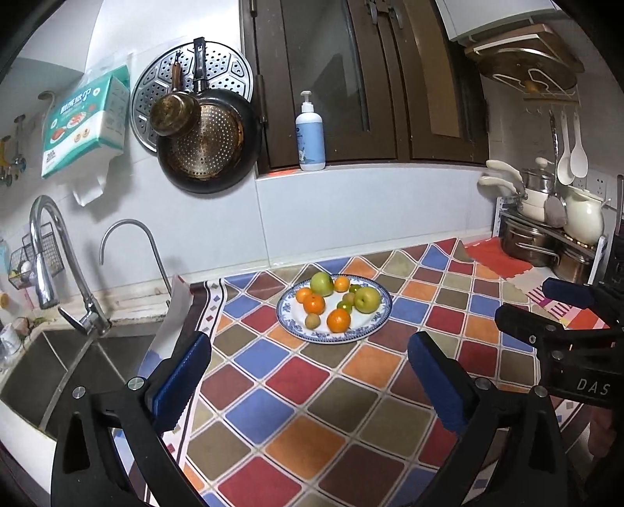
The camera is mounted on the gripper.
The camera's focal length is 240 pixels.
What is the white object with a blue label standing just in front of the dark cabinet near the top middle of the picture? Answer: A pump bottle
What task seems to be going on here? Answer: A two-armed robot seems to be handling fruit on a plate on a kitchen counter.
the depth at the surface at <465, 242>? Reply in plain English. Answer: From the viewpoint of this photo, the surface at <465, 242> is 62.3 centimetres away.
Let me know the depth of the surface at <218, 230>. Reply in plain English. Answer: From the viewpoint of this photo, the surface at <218, 230> is 51.4 centimetres away.
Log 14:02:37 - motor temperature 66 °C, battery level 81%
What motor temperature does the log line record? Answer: 66 °C
i need the depth for the surface at <163, 304>
Reply in plain English. Answer: Measured from the camera, the surface at <163, 304> is 53.1 centimetres away.
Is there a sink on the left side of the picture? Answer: Yes, there is.
